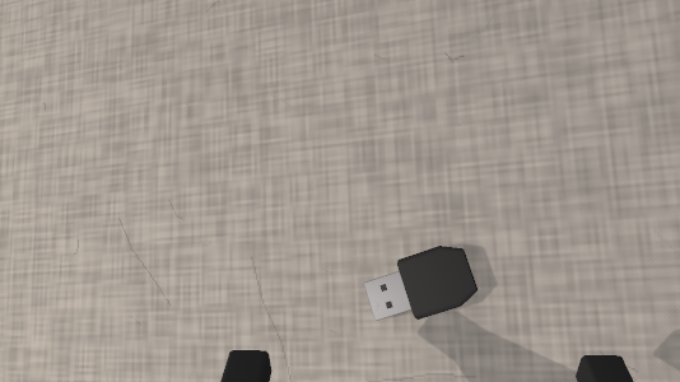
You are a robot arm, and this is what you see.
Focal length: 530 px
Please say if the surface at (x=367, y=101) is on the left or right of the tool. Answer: left
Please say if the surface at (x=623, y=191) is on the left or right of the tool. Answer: right
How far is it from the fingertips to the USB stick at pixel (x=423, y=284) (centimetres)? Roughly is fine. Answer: 3 centimetres
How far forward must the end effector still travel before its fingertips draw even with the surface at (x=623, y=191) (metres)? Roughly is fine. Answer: 0.04 metres
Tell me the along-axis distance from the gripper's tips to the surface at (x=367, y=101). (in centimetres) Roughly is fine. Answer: 8 centimetres
